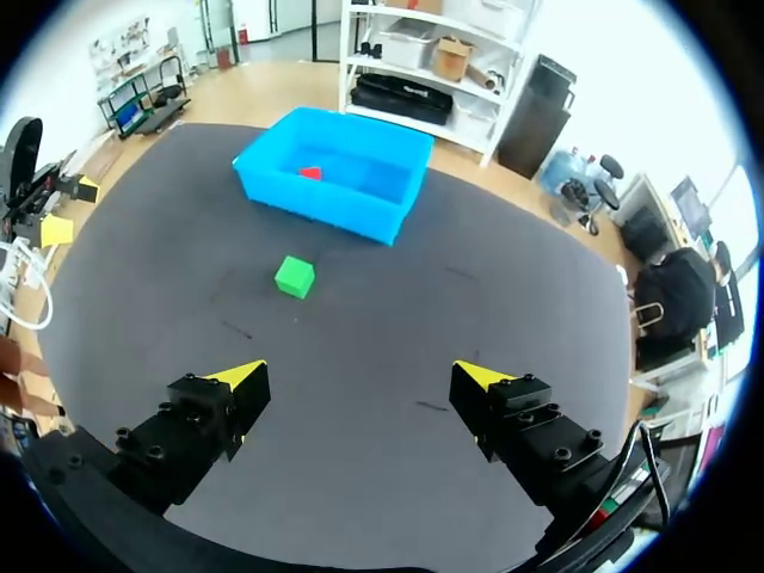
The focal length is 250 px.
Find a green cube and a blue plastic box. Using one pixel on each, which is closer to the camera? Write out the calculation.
Green cube: pixel (295, 277), depth ≈ 25.1 cm
Blue plastic box: pixel (373, 161), depth ≈ 37.6 cm
Depths: 25.1 < 37.6
Closer: green cube
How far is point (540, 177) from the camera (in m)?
1.546
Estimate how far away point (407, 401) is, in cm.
22.9
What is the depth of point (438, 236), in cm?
32.3
